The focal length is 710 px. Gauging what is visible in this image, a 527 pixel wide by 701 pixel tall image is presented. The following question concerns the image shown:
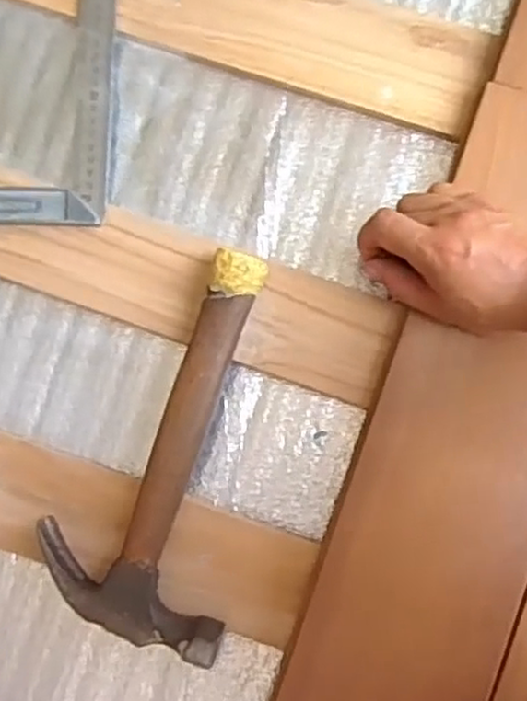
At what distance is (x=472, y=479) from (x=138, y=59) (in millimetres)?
390

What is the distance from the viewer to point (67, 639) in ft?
1.66

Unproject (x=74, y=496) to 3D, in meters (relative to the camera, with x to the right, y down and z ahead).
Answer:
(-0.137, 0.106, 0.505)

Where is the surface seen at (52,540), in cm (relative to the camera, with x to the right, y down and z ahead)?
(-14.8, 13.4, 49.0)

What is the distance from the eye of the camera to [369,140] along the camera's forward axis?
1.741 ft

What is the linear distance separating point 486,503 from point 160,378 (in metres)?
0.25

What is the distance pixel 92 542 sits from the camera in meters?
0.51

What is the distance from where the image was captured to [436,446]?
0.49 meters

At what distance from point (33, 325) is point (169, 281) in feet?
0.36

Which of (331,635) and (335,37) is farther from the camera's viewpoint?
(335,37)

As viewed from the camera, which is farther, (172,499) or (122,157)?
(122,157)

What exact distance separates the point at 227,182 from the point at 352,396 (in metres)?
0.18

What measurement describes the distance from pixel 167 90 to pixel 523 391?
13.26 inches

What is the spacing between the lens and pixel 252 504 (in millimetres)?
511

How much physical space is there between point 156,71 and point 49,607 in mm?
405

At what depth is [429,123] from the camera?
523 millimetres

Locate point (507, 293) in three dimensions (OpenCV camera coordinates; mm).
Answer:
(150, -35, 443)

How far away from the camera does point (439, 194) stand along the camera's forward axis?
1.584ft

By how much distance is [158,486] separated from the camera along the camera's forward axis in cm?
48.1

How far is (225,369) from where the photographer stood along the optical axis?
19.87 inches
